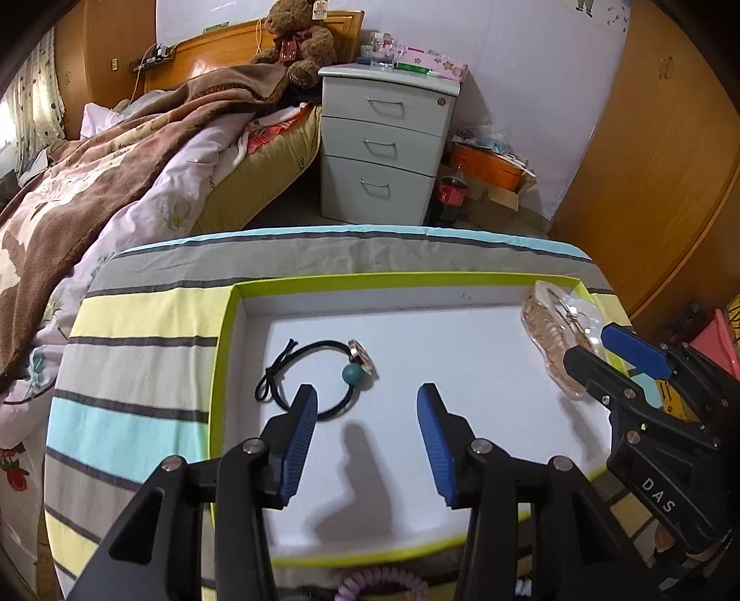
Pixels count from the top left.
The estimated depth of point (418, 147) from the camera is 73.2 cm.
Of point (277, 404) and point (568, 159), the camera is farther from point (568, 159).
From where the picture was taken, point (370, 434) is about 14.9 cm away.
